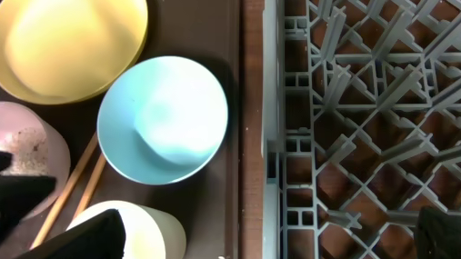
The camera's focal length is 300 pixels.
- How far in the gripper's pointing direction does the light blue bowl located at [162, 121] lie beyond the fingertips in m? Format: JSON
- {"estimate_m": 0.207}
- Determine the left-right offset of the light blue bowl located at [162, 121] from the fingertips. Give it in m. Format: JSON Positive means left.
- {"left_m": 0.106}
